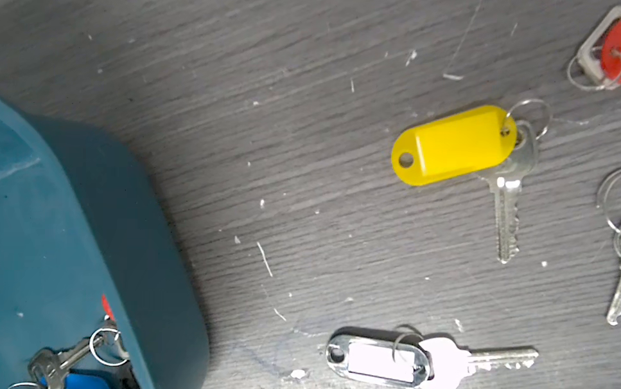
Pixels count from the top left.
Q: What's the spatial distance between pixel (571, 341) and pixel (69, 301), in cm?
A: 25.1 cm
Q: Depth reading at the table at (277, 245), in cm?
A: 20.5 cm
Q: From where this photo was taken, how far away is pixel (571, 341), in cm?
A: 17.2 cm
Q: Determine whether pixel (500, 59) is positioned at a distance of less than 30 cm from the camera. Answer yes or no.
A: yes
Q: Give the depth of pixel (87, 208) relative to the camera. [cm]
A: 15.5 cm
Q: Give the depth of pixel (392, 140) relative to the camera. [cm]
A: 18.5 cm
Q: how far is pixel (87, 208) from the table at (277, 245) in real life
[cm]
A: 8.1 cm
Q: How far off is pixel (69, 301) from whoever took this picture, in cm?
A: 23.9 cm
